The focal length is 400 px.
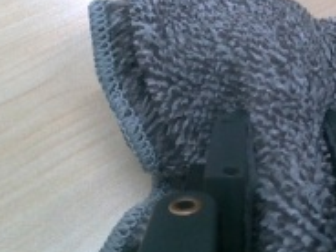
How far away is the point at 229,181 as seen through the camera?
2.57 inches

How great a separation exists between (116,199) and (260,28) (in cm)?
6.7

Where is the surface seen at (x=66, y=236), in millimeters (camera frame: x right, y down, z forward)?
(-28, 31, 120)

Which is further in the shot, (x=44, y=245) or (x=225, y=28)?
(x=44, y=245)

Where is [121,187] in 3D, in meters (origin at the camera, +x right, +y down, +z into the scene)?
(-0.013, 0.019, 0.126)

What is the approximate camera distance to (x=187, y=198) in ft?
0.213

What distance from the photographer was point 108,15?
0.318 feet

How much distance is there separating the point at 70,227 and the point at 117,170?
0.021m

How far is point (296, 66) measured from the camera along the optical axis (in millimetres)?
84

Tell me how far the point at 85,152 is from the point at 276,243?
0.081 meters

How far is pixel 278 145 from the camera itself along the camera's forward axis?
0.076 meters

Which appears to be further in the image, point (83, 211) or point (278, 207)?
point (83, 211)

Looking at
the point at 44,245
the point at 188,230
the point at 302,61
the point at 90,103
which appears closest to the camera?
the point at 188,230

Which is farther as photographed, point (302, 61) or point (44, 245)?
point (44, 245)

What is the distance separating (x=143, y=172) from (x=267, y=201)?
0.063 metres

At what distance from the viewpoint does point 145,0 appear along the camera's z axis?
0.091 metres

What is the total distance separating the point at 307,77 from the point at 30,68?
0.336 ft

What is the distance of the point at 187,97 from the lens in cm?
8.6

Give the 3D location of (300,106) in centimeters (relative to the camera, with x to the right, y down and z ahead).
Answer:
(2.8, -0.4, 8.0)

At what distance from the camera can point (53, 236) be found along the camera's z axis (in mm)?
120

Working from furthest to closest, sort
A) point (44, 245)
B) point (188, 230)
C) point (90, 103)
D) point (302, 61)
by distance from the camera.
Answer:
point (90, 103), point (44, 245), point (302, 61), point (188, 230)

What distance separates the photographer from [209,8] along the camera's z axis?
0.091m

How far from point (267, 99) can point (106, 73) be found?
0.039m
